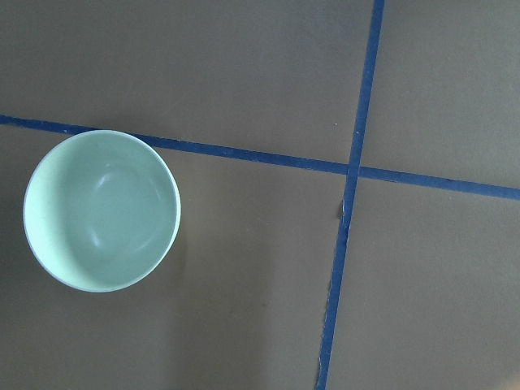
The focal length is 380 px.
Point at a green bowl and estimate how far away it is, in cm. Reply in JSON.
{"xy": [101, 205], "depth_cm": 36.7}
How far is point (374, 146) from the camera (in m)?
0.355
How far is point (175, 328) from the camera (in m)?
0.364
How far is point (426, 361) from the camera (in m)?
0.344
